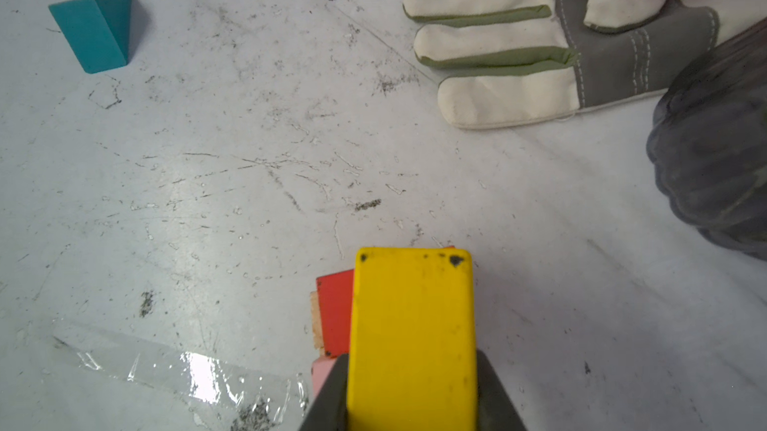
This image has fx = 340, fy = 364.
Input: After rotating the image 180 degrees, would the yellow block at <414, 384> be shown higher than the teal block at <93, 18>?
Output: Yes
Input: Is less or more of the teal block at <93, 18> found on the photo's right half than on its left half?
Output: Less
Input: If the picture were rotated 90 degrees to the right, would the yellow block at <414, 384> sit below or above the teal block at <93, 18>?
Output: Below
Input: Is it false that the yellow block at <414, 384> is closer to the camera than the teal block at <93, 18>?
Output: No
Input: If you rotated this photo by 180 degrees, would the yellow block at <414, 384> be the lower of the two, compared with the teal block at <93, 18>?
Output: No
